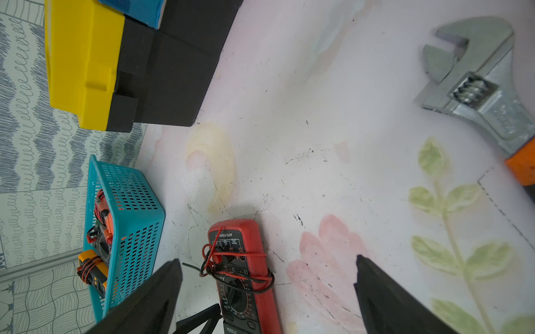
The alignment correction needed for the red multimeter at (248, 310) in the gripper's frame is 0.8 in left and 6.4 in down.
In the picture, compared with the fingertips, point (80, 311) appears lower.
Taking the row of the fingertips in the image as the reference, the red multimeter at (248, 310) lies below it.
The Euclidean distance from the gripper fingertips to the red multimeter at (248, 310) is 6.9 in.
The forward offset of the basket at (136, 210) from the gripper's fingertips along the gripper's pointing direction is 9.6 in.
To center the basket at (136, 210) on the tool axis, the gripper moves 10.7 in left and 6.6 in down.
